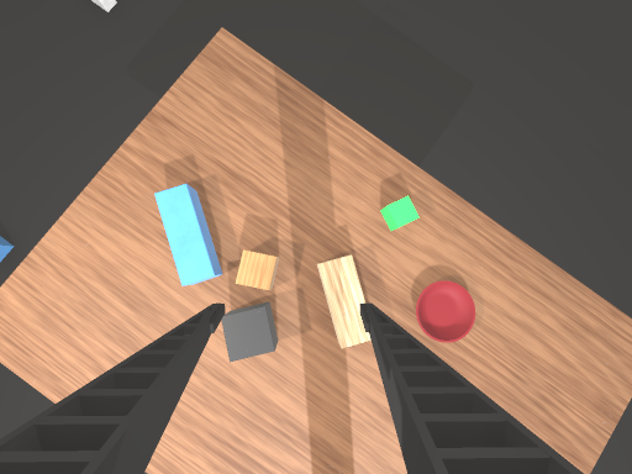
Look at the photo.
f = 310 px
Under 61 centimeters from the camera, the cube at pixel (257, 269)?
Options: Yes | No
Yes

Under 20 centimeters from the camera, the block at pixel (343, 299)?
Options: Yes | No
No

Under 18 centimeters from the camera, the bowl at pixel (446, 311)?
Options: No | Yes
No

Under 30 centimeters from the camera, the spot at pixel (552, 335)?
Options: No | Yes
No

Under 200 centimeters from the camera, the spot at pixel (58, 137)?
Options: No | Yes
Yes

